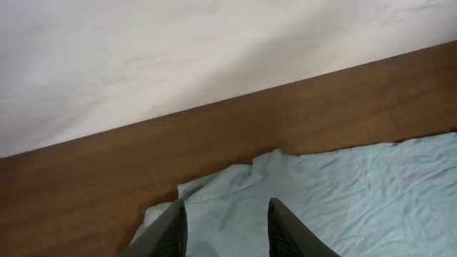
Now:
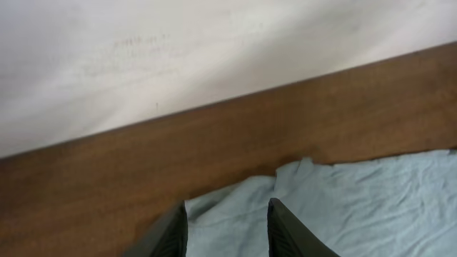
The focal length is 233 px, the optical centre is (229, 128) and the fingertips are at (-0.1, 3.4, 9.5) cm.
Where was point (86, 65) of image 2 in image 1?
[102, 76]
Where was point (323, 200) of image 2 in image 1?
[290, 183]
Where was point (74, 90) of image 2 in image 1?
[90, 95]
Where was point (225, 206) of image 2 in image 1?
[211, 188]
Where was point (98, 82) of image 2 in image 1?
[108, 89]
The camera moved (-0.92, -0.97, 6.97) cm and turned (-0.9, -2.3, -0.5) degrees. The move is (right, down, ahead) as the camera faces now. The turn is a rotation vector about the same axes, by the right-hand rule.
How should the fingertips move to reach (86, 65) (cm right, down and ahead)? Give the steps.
Match in image 1: (102, 76)
Lens distortion: small
With the camera's turn undone = (102, 76) rotated by (0.9, 2.3, 0.5) degrees = (114, 72)
Shift in x = 114 − 86 = 28 px
Pixels from centre = 114 − 229 = -115 px
Depth = (focal length × move right − pixels from centre × move ahead) / shift = (233 × (-0.92) − (-115) × 6.97) / 28 = (-214.36 − (-801.55)) / 28 = 587.19 / 28 = 21.0 cm
Right of the camera ≈ -13.0 cm
Down from the camera ≈ -5.8 cm
From the fingertips = (right, down, depth) − fingertips = (-13.0, -5.8, 21.0) − (-0.1, 3.4, 9.5) = (-12.9, -9.2, 11.5) cm
Between the fingers? no
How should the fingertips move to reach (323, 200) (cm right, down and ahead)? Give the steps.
Match in image 1: (290, 183)
Lens distortion: small
With the camera's turn undone = (290, 183) rotated by (0.9, 2.3, 0.5) degrees = (299, 180)
Shift in x = 299 − 323 = -24 px
Pixels from centre = 299 − 229 = 70 px
Depth = (focal length × move right − pixels from centre × move ahead) / shift = (233 × (-0.92) − 70 × 6.97) / (-24) = (-214.36 − 487.9) / (-24) = -702.26 / (-24) = 29.3 cm
Right of the camera = (x − centre x) × depth / focal length = (323 − 229) × 29.3 / 233 = 11.8 cm
Down from the camera = (y − centre y) × depth / focal length = (200 − 128) × 29.3 / 233 = 9.1 cm
From the fingertips = (right, down, depth) − fingertips = (11.8, 9.1, 29.3) − (-0.1, 3.4, 9.5) = (11.9, 5.7, 19.8) cm
Between the fingers? no
